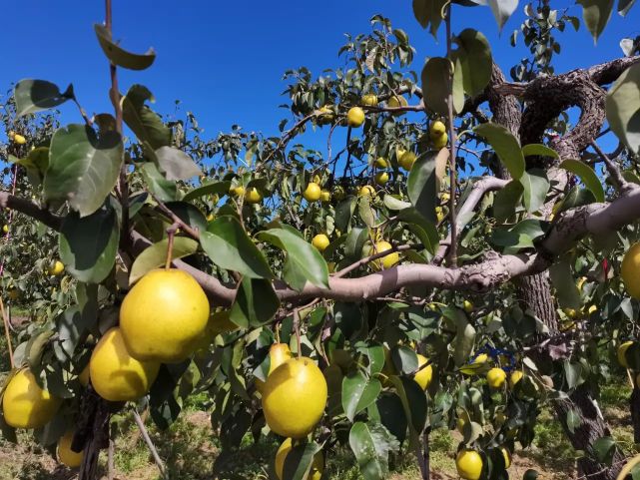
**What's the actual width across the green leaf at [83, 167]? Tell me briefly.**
64 millimeters wide.

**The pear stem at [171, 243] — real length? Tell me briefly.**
I'd put the pear stem at [171, 243] at 44 millimeters.

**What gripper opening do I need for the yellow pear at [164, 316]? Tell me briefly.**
Probably around 79 millimeters.

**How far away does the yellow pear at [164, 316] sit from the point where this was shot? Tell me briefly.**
Close to 546 millimeters.

